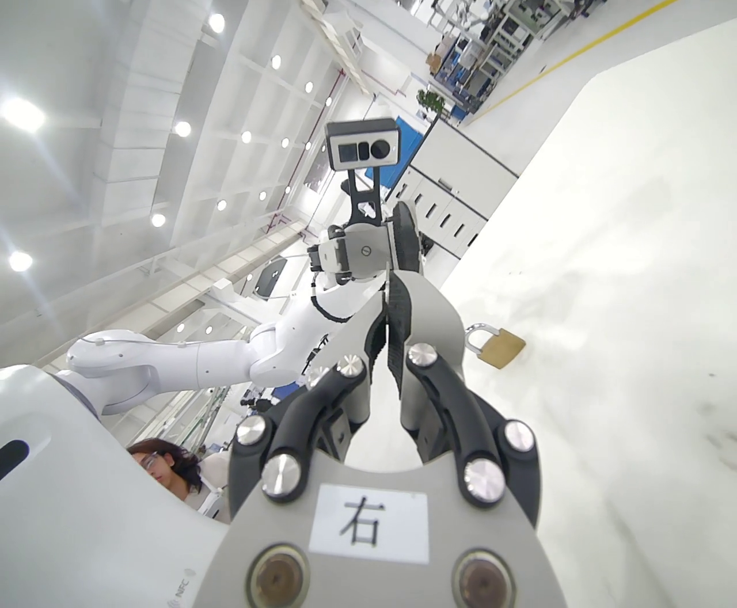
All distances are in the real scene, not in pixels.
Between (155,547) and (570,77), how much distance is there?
12.018 feet

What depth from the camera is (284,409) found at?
79 mm

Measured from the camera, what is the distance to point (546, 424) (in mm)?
221

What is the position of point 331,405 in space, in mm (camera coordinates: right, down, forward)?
(-12, 33, 79)

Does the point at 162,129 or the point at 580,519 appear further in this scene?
the point at 162,129

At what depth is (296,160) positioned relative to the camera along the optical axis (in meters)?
6.034

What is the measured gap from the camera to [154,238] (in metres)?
3.771

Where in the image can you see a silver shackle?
[475,335]

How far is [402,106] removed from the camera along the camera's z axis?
6.128 meters

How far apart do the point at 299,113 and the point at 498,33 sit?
3.883 metres

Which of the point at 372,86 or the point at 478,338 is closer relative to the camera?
the point at 478,338

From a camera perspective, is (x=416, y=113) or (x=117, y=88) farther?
(x=416, y=113)

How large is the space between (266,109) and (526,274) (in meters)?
5.444

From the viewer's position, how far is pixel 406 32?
4781mm

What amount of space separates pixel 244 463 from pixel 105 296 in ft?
16.300

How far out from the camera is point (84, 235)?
279.8 cm

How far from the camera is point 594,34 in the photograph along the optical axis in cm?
228.5

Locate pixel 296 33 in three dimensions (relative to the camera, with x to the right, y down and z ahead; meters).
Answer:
(-1.203, -4.052, 4.034)
